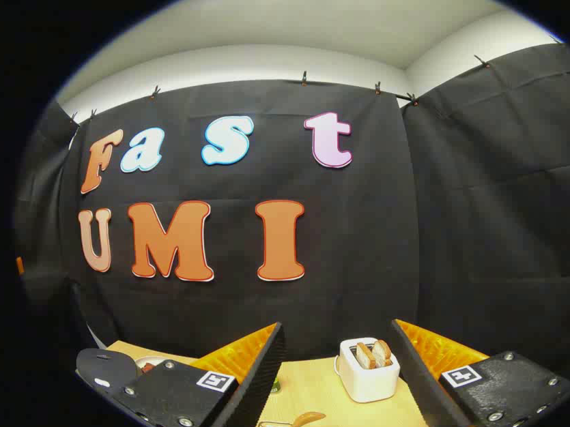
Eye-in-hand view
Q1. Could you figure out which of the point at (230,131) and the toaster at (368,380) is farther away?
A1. point at (230,131)

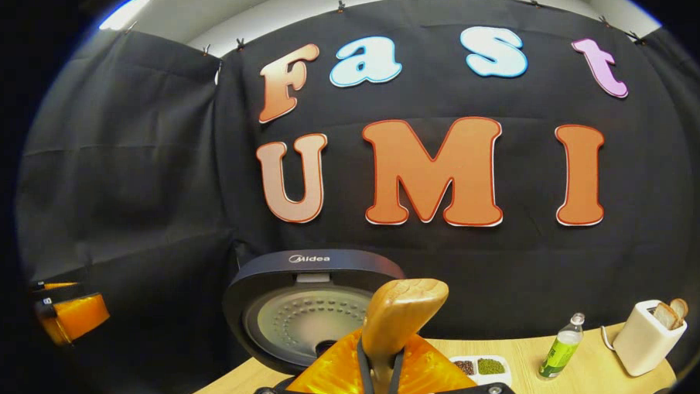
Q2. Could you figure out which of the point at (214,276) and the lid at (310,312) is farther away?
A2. point at (214,276)

